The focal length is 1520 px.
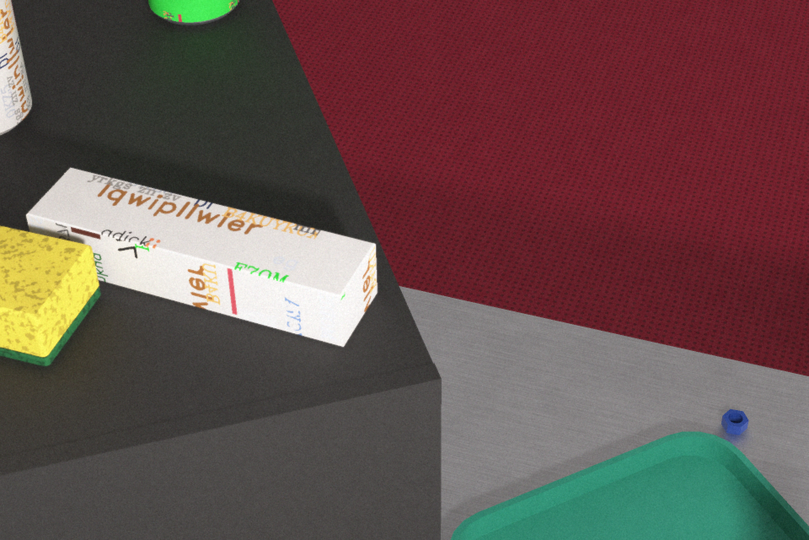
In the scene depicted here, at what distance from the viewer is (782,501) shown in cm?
120.4

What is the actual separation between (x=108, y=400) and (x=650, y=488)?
1.905ft

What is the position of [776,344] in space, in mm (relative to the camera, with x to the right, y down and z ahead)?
(621, 124, 2534)

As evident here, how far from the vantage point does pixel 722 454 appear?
125.8 cm

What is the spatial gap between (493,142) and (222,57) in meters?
1.951

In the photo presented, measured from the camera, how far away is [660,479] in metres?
1.254

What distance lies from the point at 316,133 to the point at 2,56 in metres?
0.202

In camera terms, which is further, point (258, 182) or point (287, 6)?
point (287, 6)

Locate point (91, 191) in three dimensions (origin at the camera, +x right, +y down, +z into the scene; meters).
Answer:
(-0.181, -0.045, 0.878)

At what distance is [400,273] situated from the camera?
2.684 meters

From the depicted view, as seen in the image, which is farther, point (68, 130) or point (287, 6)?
point (287, 6)

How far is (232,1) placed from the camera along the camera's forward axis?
108.8 centimetres

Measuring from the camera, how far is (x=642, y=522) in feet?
4.002

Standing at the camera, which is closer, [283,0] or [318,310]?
[318,310]

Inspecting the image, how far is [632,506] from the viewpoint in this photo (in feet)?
4.043

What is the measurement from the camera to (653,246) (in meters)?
2.730

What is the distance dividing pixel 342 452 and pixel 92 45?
0.398m

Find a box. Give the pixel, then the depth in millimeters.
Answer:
(213, 255), 834 millimeters
